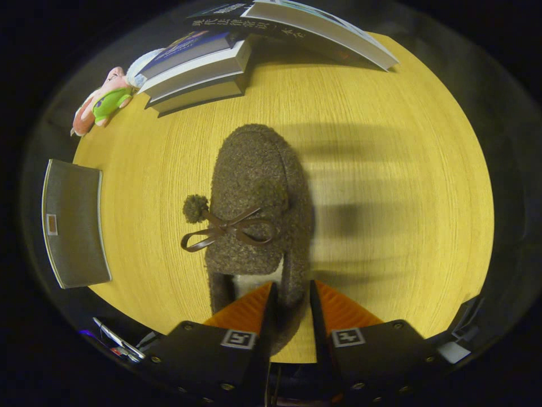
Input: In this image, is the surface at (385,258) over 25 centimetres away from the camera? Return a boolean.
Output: False
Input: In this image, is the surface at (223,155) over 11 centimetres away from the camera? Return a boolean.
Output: True
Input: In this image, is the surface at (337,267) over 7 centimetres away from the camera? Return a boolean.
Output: True
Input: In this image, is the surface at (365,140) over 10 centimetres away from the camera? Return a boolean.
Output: True
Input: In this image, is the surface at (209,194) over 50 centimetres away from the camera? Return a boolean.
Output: False
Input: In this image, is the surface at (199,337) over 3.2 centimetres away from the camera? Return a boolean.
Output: True
